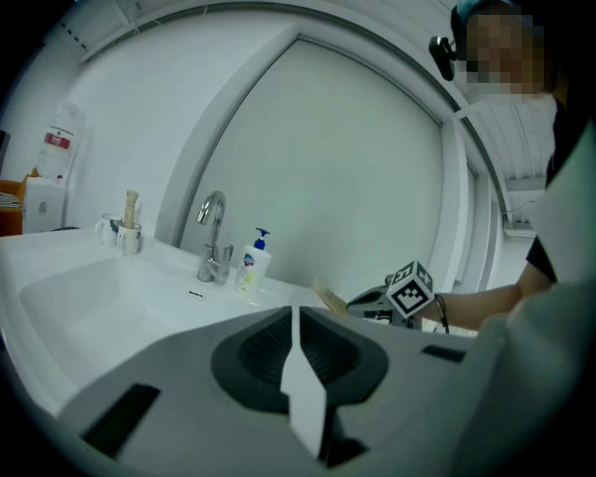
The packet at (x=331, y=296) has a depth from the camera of 32.8 centimeters.
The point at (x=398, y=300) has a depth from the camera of 21.1 centimeters.
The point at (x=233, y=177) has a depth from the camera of 54.9 centimeters.
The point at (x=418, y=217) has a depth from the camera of 78.2 centimeters.
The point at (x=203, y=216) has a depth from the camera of 23.6 centimeters.
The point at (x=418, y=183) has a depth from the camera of 76.9 centimeters.
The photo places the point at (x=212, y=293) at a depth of 33.8 centimeters.
